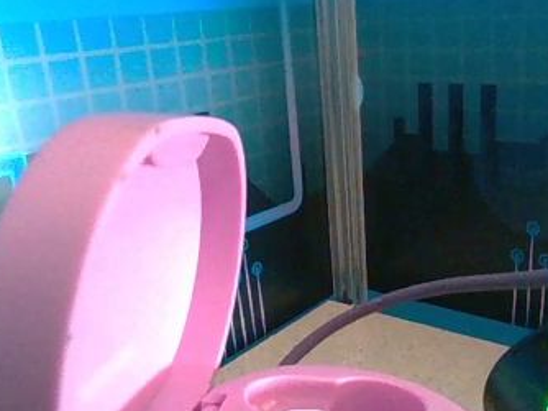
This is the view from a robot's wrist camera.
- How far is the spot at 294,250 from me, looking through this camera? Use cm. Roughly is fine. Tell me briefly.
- The spot at 294,250 lies at roughly 88 centimetres from the camera.
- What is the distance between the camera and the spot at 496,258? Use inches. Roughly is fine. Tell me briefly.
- The distance between the lens and the spot at 496,258 is 32 inches.
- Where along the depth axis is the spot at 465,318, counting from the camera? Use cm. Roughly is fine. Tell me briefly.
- The spot at 465,318 has a depth from the camera of 85 centimetres.
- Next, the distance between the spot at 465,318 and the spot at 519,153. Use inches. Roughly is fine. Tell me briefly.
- The straight-line distance between the spot at 465,318 and the spot at 519,153 is 9 inches.
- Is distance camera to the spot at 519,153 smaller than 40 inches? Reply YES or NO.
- YES.
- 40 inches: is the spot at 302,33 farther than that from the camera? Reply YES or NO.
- NO.
